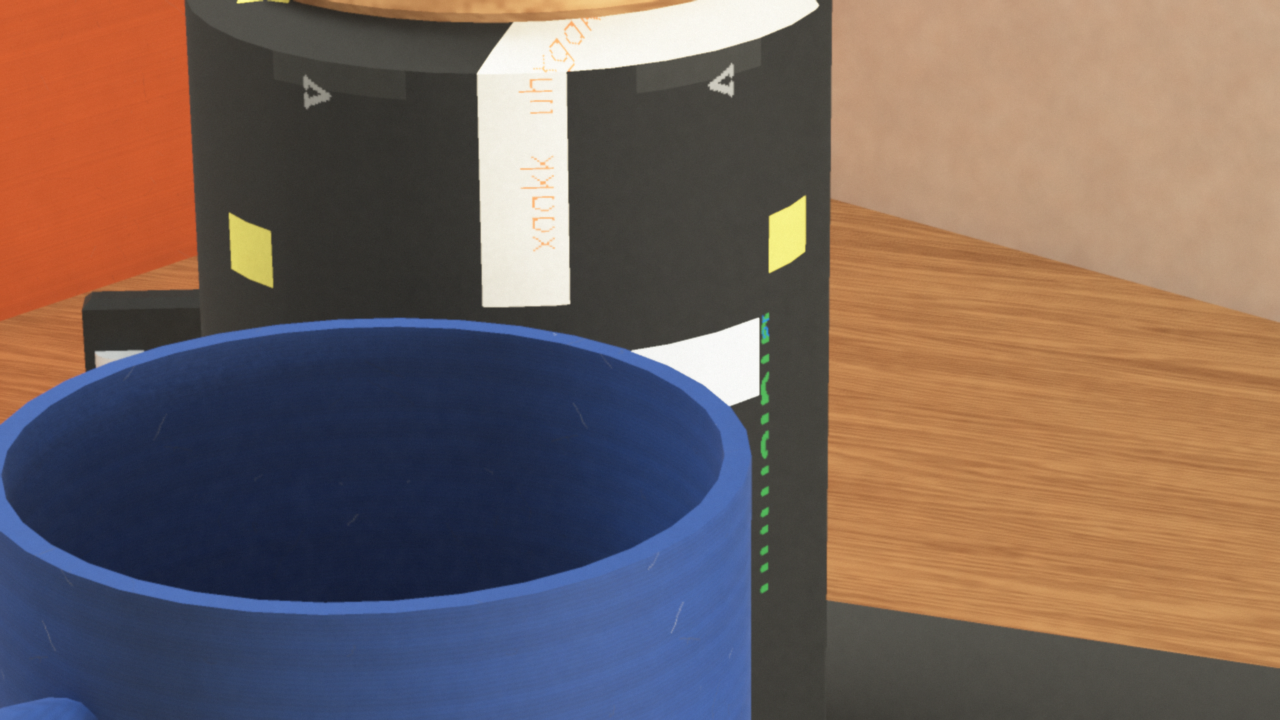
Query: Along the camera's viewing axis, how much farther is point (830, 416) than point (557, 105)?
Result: approx. 3.85 m
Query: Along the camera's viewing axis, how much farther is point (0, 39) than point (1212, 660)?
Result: approx. 3.91 m
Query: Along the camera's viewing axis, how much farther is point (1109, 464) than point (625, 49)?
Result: approx. 3.71 m
